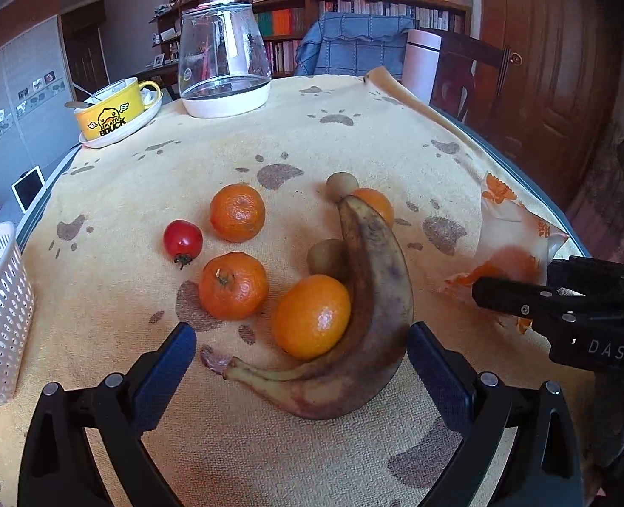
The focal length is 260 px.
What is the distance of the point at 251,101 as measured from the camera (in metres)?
0.344

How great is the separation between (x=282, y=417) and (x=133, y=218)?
0.686 ft

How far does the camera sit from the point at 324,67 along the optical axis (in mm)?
1005

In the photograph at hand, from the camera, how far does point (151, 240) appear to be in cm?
18.5

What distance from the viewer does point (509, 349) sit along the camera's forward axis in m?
0.131

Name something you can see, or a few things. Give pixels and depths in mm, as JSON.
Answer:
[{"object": "tomato", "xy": [182, 239], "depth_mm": 158}, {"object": "saucer", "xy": [126, 130], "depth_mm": 310}, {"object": "brown-spotted banana", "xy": [374, 279], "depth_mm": 122}, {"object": "pink tumbler", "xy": [423, 67], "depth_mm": 362}, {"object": "kiwi", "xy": [329, 258], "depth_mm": 153}, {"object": "packet", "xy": [510, 245], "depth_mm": 118}]

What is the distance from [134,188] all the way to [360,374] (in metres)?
0.270

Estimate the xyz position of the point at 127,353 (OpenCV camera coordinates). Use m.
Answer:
(-0.114, 0.063, 0.124)

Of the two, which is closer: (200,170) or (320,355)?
(320,355)

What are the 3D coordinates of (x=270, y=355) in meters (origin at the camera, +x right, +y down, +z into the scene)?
(-0.022, 0.055, 0.134)

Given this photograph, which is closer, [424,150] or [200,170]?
[200,170]

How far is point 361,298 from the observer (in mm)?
122

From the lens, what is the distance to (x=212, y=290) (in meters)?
0.128

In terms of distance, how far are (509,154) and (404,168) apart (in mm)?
1334

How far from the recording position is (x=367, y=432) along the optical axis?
10.5 centimetres

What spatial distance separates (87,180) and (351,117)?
371 mm

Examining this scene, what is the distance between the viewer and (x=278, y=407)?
0.114 m

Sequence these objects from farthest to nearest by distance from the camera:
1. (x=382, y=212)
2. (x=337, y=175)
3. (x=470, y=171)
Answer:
(x=470, y=171) → (x=337, y=175) → (x=382, y=212)
